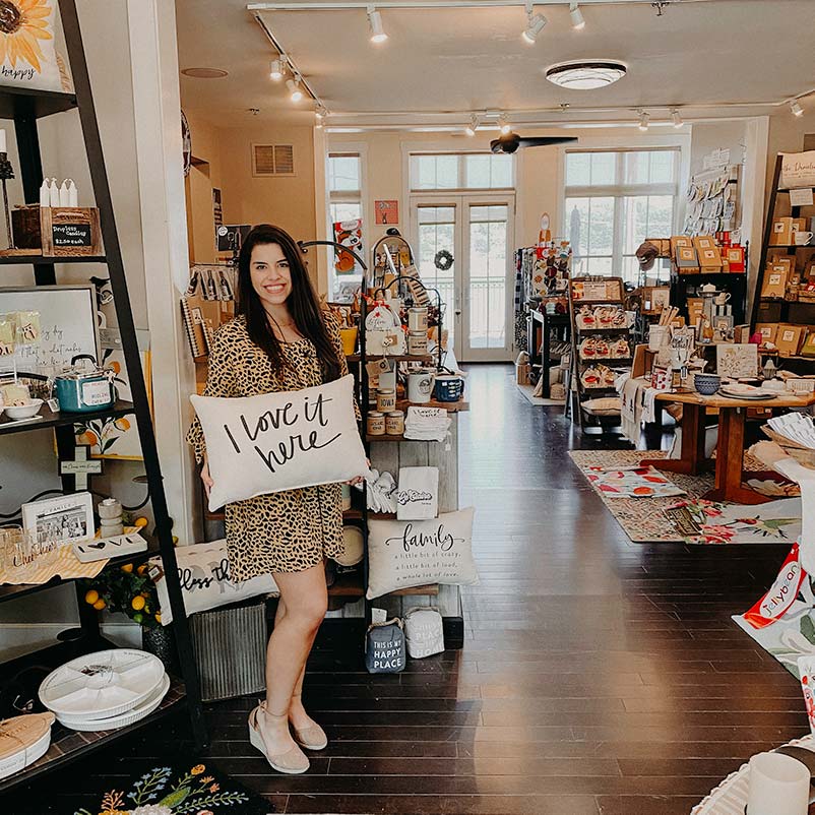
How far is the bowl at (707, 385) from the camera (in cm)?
502.7
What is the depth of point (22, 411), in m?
2.145
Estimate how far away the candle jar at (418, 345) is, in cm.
327.7
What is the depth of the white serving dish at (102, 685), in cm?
243.6
